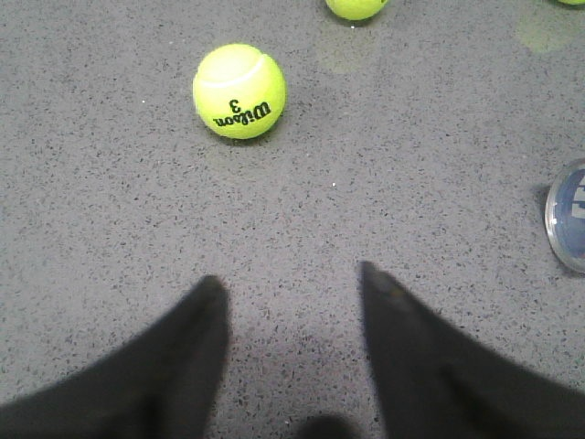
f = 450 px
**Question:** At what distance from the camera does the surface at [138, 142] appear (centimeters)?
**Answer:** The depth is 34.7 centimeters.

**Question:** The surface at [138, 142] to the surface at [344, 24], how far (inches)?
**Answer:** Just about 9.3 inches.

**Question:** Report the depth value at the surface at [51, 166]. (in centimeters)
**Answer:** That's 32.8 centimeters.

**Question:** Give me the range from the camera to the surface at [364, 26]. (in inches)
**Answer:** Roughly 17.6 inches.

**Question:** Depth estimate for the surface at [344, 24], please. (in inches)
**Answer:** 17.6 inches or so.

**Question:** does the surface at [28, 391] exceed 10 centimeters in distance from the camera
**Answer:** yes

